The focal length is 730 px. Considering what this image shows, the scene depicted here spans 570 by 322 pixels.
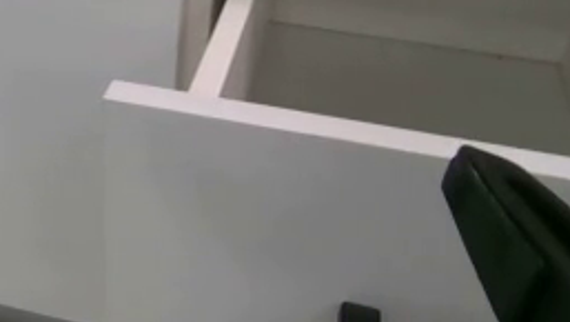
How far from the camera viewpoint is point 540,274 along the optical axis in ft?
0.36

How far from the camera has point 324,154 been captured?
1.126 ft

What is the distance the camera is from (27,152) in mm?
608

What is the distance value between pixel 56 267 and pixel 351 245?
0.41 m

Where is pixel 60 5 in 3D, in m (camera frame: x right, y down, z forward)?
(-0.168, -0.118, 0.532)

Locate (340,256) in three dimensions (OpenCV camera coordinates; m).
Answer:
(0.026, 0.048, 0.377)

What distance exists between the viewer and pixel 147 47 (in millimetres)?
546

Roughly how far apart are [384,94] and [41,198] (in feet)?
1.09

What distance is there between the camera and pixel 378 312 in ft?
1.30

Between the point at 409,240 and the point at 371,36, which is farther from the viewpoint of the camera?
the point at 371,36

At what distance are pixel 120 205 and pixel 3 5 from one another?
0.825 feet

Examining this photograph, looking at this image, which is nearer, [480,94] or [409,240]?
[409,240]

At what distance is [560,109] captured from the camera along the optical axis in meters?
0.73

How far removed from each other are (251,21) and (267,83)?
15.8 centimetres

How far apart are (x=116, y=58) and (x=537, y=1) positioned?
403 millimetres

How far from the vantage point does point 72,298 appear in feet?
2.30

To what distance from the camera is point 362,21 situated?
0.76 metres

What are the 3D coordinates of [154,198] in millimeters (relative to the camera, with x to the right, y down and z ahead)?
(-68, 19, 368)

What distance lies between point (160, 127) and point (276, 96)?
1.139 ft

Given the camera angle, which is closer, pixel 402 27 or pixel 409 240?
pixel 409 240

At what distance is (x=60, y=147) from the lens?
0.60 m
